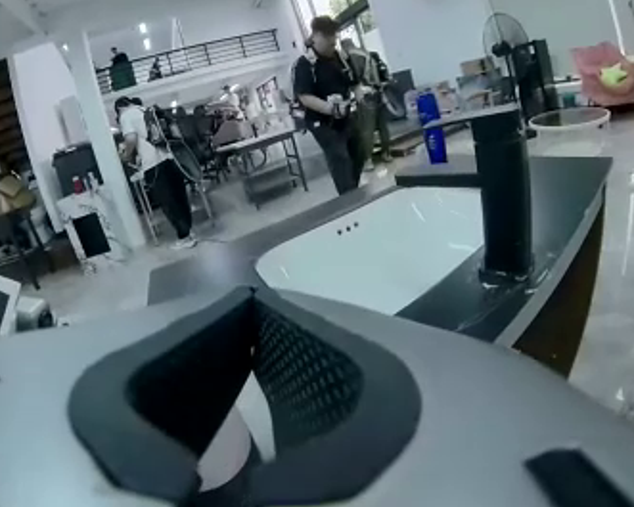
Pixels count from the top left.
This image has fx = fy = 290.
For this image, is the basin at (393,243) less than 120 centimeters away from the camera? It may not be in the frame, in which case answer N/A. Yes.
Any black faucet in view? Yes.
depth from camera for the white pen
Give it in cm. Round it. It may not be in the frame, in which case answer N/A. N/A
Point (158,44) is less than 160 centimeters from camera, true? No.
